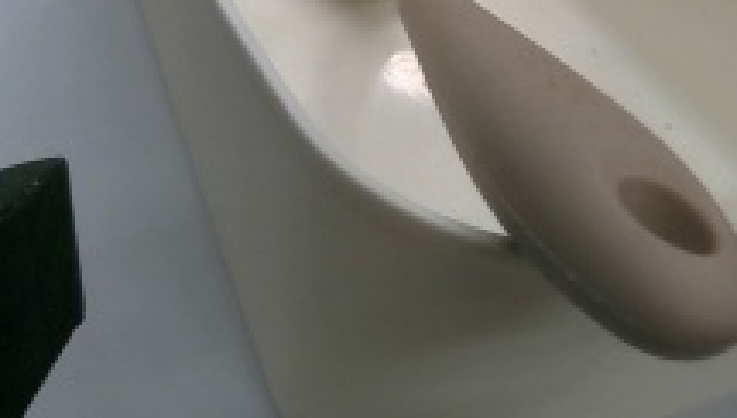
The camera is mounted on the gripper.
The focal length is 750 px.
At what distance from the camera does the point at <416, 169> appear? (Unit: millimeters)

approx. 238 millimeters

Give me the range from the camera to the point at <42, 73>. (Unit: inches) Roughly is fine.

approx. 9 inches

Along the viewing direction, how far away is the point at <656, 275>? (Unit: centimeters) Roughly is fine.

approx. 7 centimeters

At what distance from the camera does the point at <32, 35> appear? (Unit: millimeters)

approx. 249 millimeters

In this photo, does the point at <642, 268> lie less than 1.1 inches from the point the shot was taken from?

no

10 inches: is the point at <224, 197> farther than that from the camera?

no

